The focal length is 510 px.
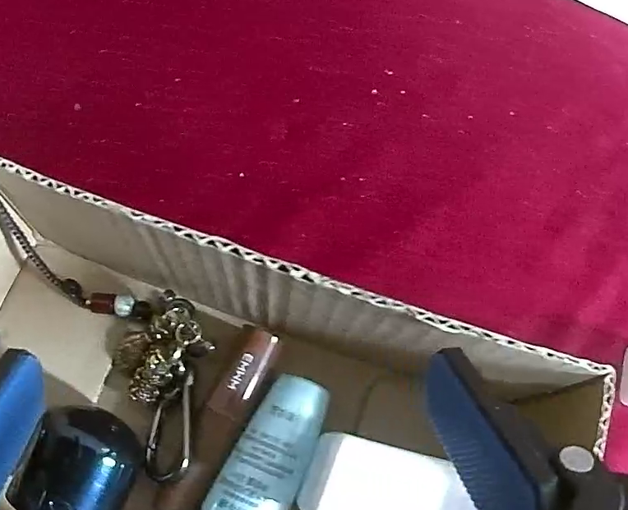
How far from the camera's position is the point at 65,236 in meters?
0.165

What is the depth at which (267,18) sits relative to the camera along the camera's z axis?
23.6 centimetres

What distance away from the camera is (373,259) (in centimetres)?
19.5

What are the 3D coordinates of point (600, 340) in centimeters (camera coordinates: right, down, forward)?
(12.4, 3.8, 19.1)

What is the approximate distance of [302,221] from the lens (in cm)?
19.9

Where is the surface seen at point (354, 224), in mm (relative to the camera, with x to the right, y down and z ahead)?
(16, -12, 200)

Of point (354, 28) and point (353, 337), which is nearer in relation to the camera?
point (353, 337)

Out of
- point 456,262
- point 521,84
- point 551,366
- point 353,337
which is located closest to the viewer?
point 551,366

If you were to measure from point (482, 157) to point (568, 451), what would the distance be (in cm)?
16.2

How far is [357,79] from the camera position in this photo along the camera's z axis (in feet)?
0.739

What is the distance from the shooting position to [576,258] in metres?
0.202

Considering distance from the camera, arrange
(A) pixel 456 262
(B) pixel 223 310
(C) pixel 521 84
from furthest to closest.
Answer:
(C) pixel 521 84, (A) pixel 456 262, (B) pixel 223 310

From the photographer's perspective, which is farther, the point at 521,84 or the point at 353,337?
the point at 521,84

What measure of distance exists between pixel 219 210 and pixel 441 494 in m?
0.133

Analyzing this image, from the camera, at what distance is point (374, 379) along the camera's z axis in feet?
0.582

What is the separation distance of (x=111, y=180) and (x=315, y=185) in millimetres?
86

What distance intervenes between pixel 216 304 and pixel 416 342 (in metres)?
0.071

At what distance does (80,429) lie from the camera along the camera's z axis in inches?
5.34

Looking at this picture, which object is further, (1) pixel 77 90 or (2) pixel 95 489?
(1) pixel 77 90

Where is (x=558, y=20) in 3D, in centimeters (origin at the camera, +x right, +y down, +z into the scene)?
(15.1, -13.4, 25.3)

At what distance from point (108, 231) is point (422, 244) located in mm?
119

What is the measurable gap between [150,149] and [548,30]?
228 millimetres

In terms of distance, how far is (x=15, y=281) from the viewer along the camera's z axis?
17.7cm
